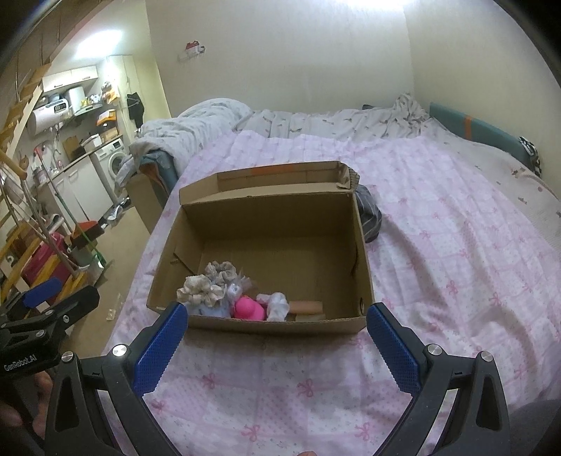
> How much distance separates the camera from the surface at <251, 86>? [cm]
132.2 cm.
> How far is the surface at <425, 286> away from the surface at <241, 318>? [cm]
29.5 cm.
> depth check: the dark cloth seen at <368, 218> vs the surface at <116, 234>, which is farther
The surface at <116, 234>.
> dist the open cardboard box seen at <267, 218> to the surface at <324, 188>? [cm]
10.7 cm.
